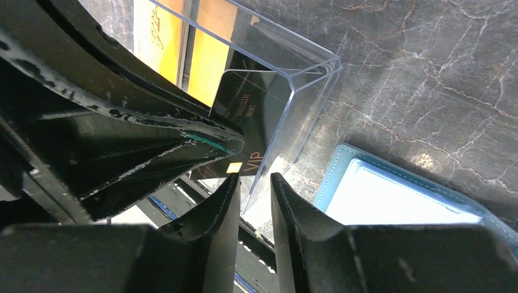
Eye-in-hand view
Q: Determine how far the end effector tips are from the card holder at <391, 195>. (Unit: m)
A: It measures 0.08 metres.
